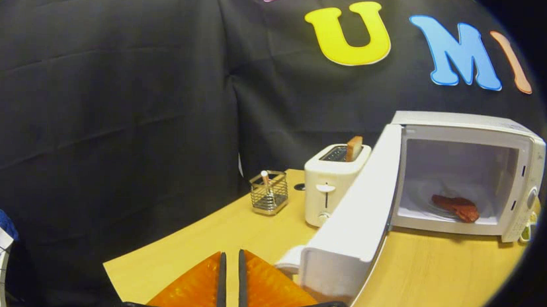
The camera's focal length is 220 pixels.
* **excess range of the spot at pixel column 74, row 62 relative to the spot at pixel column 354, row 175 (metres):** 0.069
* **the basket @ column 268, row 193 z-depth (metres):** 0.545
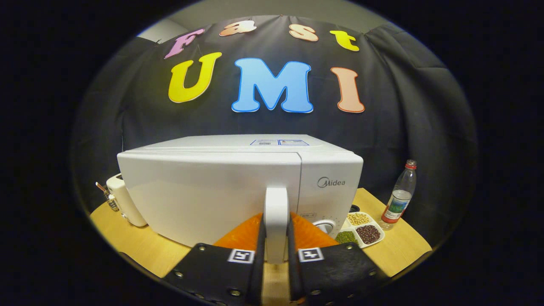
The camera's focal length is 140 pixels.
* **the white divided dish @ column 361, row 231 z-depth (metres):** 0.238
